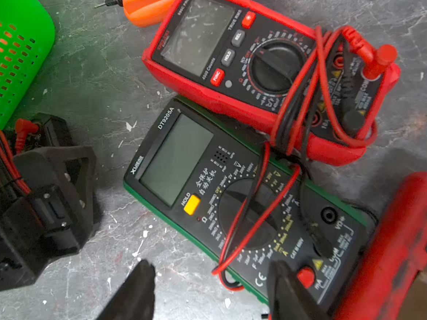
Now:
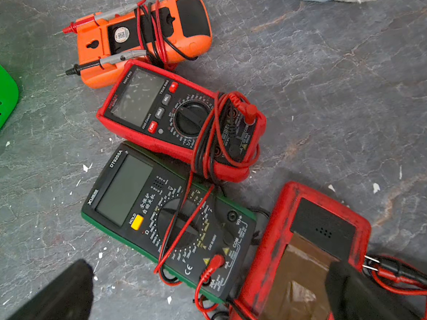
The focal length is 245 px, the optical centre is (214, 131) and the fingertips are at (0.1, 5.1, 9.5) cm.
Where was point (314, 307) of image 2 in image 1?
out of view
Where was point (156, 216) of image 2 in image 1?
[217, 201]
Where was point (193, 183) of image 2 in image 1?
[270, 161]
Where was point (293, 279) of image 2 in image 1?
out of view
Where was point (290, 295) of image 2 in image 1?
out of view
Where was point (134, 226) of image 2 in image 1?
[187, 209]
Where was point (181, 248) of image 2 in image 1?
[251, 249]
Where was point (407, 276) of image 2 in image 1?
out of view
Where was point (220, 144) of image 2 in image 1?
[326, 109]
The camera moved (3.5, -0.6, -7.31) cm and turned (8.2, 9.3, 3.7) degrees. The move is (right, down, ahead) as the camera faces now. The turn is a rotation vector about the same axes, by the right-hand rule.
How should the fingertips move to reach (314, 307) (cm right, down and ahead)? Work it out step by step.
Match in image 1: out of view, so can't triangulate
Estimated depth: about 20.4 cm
Right of the camera: about 8.4 cm
Down from the camera: about 13.7 cm
From the fingertips = (right, down, depth) - fingertips = (8.4, 13.7, 20.4) - (0.1, 5.1, 9.5) = (8.3, 8.6, 10.9) cm
Between the fingers? no
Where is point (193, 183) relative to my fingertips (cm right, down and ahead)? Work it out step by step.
Match in image 1: (270, 161)
Lens distortion: small
Corrected for the turn = (270, 161) rotated by (-8.2, -9.3, -3.7) degrees = (233, 194)
Disparity in x = 233 - 193 = 40 px
Pixels from centre = 233 - 214 = 19 px
Depth = (focal length * move right - pixels from centre * move ahead) / disparity = (245 * 3.5 - 19 * (-7.31)) / 40 = (857.5 - (-138.89)) / 40 = 996.39 / 40 = 24.9 cm
Right of the camera: about -2.1 cm
Down from the camera: about 4.9 cm
From the fingertips = (right, down, depth) - fingertips = (-2.1, 4.9, 24.9) - (0.1, 5.1, 9.5) = (-2.2, -0.2, 15.4) cm
Between the fingers? no
